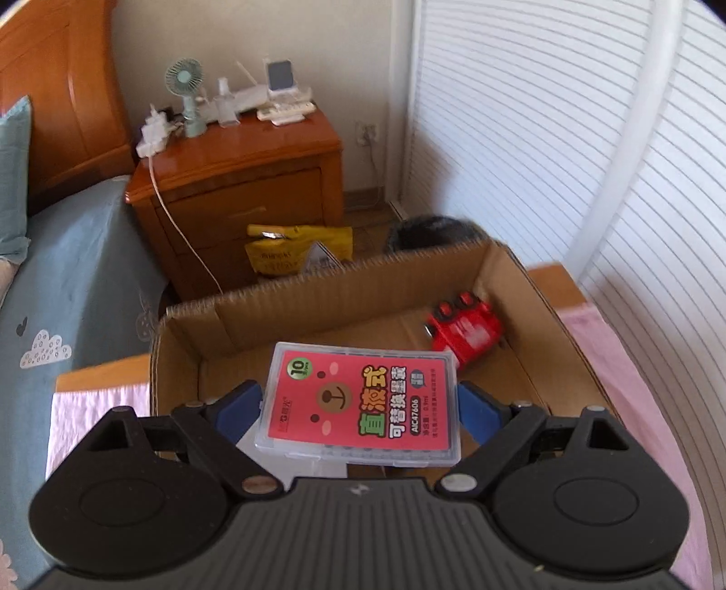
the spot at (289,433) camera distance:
0.131 metres
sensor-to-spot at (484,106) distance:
0.640 metres
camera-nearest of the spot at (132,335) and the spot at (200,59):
the spot at (132,335)
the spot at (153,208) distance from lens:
0.594 metres
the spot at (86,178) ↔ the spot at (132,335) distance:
0.464 metres
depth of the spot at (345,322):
0.256 metres
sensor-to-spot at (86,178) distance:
0.605 metres
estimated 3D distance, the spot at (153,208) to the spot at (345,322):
0.578 metres
